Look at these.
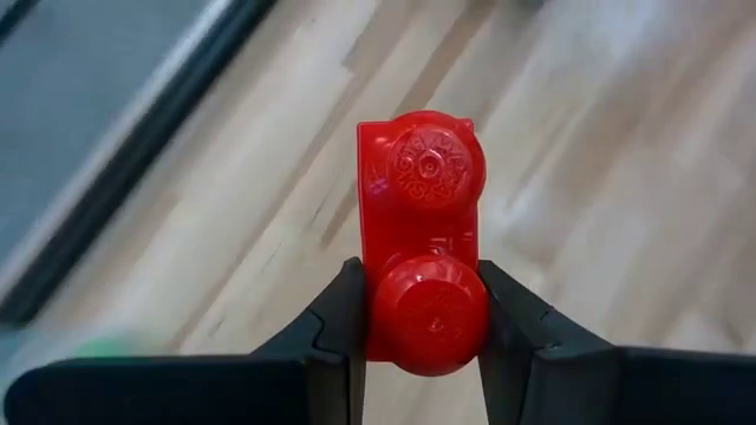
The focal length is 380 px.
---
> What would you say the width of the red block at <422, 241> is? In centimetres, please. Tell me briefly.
I'd estimate 2.8 cm.
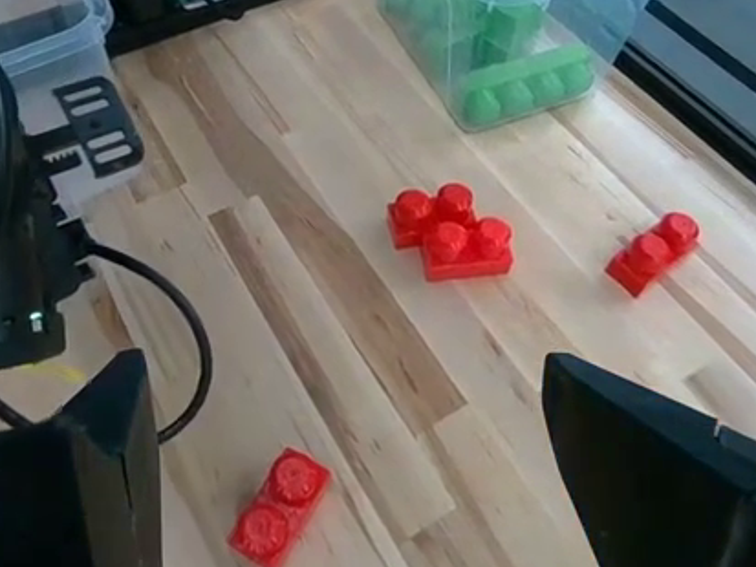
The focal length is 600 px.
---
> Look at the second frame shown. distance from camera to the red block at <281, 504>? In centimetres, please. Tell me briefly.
Roughly 33.4 cm from the viewpoint.
